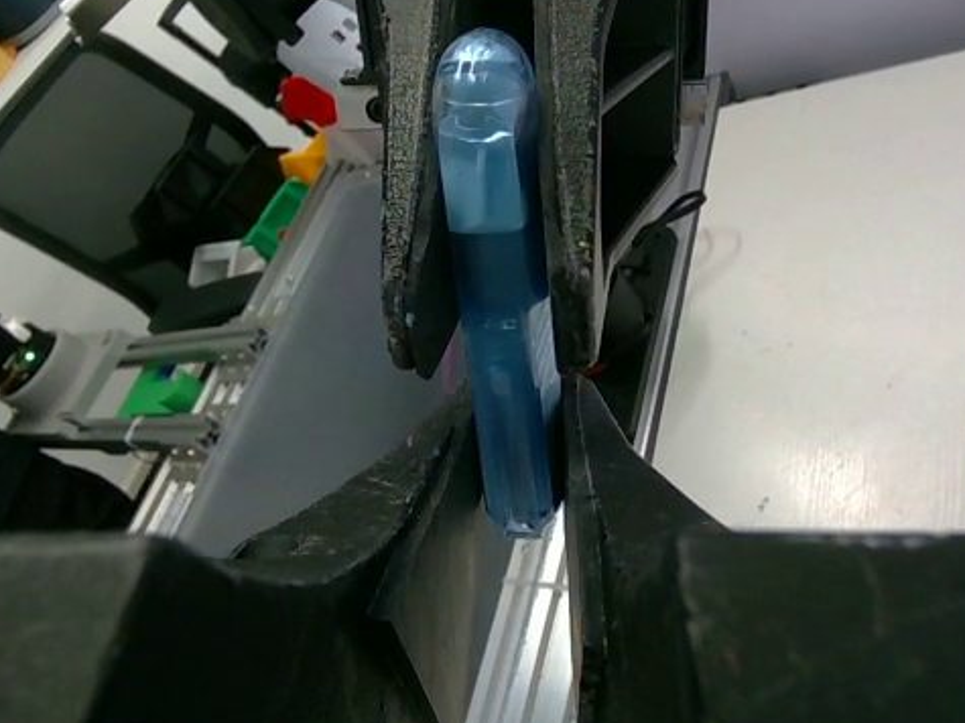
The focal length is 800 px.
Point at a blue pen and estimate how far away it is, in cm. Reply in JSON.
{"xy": [484, 92], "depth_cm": 9.5}
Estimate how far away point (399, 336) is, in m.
0.10
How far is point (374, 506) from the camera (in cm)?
8.5
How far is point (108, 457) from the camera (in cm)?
100.9
